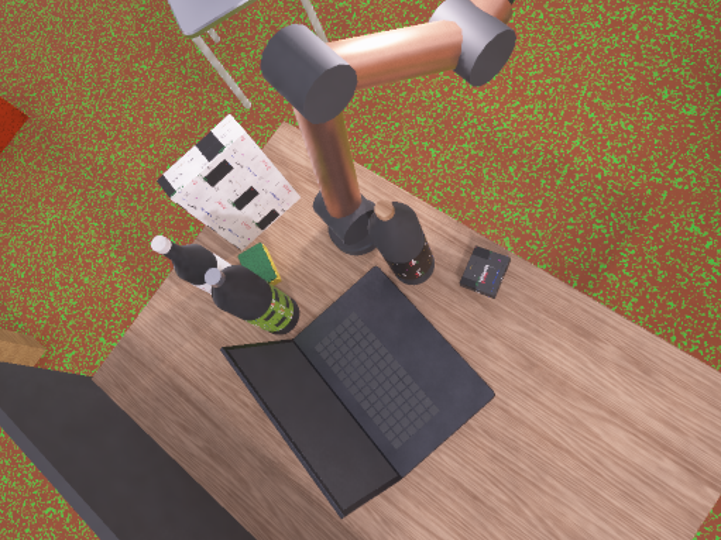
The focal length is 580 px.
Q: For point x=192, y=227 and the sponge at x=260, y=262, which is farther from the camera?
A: Point x=192, y=227.
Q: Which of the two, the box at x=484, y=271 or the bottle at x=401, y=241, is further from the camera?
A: The box.
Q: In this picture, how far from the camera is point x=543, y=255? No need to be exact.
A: 1868 mm.
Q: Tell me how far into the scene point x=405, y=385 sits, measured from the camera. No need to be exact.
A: 1137 mm.
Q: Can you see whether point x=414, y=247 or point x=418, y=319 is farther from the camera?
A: Point x=418, y=319.
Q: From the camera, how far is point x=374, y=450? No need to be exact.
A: 1097 mm.
